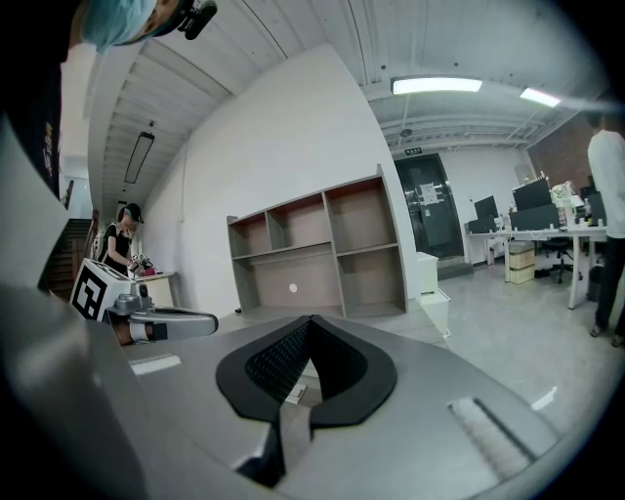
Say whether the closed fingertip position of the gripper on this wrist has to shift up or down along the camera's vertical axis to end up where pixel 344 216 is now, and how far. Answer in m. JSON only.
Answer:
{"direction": "up", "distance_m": 0.191}

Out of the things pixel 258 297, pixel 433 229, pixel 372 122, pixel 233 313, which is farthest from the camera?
pixel 433 229

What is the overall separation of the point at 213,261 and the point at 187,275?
637mm

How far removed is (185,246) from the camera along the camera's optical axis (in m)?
1.298

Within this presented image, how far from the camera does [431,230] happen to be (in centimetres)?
254.4

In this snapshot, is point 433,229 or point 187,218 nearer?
point 187,218

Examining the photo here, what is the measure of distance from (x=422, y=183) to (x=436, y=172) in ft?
1.396

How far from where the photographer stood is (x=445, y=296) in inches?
30.71

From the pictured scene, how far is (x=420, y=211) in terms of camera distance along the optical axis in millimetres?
2617

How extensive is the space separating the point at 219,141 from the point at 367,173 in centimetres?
136.3

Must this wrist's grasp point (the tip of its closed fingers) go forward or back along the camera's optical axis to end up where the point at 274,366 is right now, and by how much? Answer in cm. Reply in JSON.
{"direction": "back", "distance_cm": 4.3}

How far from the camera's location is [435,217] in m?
2.496

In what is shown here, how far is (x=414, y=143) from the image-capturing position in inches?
86.81

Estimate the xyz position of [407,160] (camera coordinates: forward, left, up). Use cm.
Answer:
(261.9, -207.7, 184.3)

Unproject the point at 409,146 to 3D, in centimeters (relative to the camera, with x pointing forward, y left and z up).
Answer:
(221.3, -187.0, 189.0)

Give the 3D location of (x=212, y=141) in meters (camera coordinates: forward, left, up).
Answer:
(1.111, 0.996, 1.035)

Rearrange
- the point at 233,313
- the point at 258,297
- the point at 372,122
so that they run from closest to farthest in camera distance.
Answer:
the point at 372,122 → the point at 233,313 → the point at 258,297

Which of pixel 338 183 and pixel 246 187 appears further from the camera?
pixel 246 187

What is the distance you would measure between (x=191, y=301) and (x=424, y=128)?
4.089m

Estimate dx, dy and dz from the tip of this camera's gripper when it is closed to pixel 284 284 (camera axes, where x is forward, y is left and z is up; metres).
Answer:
(0.721, 0.155, -0.177)

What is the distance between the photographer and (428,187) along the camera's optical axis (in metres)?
2.512

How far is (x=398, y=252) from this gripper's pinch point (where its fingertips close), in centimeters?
52.1

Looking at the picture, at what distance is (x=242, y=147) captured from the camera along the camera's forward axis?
0.938 metres

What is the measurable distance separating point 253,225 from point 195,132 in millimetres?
1768

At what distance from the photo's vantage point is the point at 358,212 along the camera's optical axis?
2.171ft

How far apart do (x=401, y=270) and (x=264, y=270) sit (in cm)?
74.3
